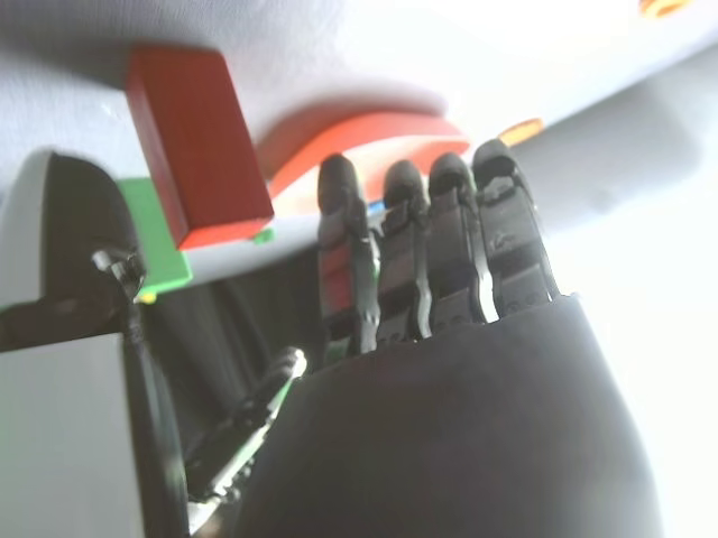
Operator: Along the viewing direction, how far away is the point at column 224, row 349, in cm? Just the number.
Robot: 78.6
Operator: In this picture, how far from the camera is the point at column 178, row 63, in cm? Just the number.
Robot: 11.9
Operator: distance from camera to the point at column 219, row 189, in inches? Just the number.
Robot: 4.6
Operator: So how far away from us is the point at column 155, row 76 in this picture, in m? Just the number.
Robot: 0.114
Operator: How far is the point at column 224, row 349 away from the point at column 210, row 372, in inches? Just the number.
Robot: 2.2
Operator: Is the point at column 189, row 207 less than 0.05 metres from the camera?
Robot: no
